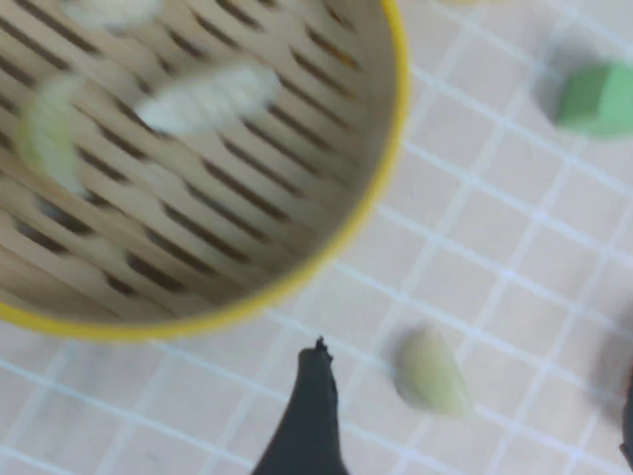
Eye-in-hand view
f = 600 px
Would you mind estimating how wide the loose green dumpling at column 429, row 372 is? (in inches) 1.4 in
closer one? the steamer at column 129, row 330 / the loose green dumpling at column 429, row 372 The steamer
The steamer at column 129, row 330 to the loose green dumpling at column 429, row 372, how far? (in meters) 0.170 m
